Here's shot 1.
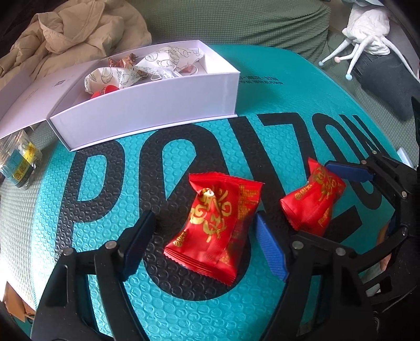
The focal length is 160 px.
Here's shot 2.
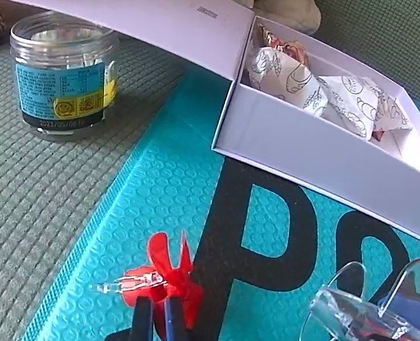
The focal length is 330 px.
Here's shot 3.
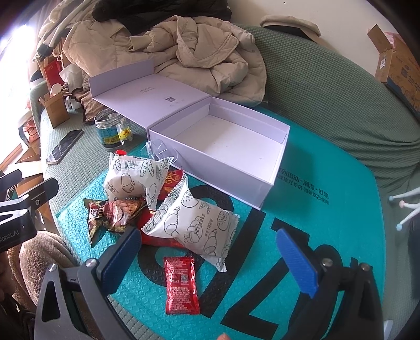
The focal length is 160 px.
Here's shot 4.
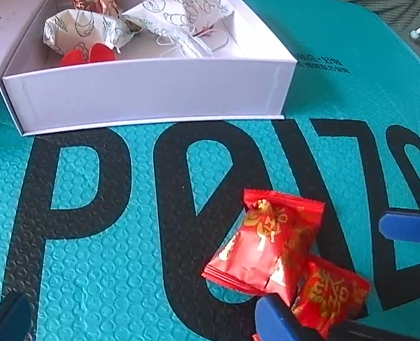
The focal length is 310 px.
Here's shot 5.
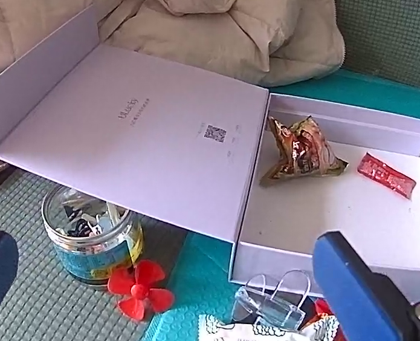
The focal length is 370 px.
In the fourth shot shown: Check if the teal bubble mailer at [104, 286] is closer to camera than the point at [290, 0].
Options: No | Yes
Yes
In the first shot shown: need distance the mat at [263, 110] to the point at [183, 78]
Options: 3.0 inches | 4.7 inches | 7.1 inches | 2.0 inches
4.7 inches
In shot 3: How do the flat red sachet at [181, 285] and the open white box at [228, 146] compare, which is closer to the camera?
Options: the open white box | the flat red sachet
the flat red sachet
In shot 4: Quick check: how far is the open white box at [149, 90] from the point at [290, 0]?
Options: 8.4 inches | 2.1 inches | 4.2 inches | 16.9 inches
16.9 inches
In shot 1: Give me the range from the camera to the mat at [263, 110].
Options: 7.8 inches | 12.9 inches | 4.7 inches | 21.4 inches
7.8 inches
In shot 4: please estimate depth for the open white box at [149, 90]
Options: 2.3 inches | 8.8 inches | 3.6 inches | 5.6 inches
8.8 inches
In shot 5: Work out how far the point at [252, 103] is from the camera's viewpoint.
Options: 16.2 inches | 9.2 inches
16.2 inches
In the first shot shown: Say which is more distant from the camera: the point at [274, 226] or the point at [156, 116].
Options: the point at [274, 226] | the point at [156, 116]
the point at [156, 116]
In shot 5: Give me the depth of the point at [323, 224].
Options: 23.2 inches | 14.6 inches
14.6 inches
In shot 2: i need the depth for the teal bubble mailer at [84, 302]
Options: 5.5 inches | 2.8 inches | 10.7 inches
5.5 inches
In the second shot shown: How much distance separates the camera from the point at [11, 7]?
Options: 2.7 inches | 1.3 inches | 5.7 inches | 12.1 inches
12.1 inches
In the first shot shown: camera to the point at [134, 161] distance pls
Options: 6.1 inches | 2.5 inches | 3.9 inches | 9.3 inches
6.1 inches
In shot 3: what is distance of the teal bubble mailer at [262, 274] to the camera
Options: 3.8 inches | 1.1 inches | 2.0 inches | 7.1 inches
7.1 inches
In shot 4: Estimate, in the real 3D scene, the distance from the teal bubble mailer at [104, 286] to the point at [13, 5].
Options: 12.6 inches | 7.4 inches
12.6 inches
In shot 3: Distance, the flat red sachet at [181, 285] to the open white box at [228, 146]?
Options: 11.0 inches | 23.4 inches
11.0 inches
